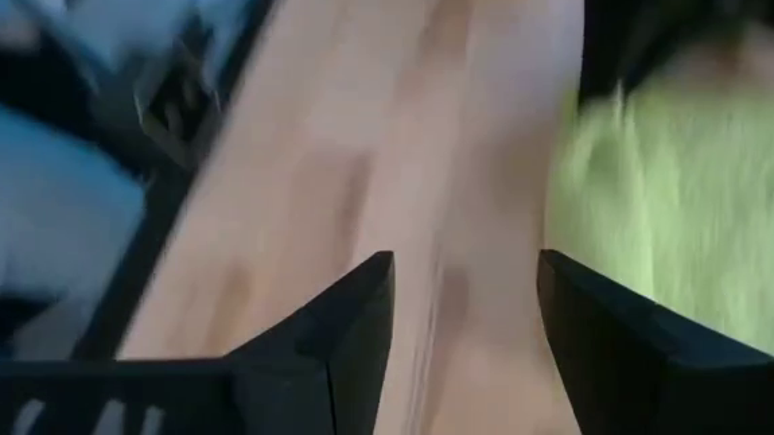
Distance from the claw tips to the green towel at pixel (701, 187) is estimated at 6.1 in.
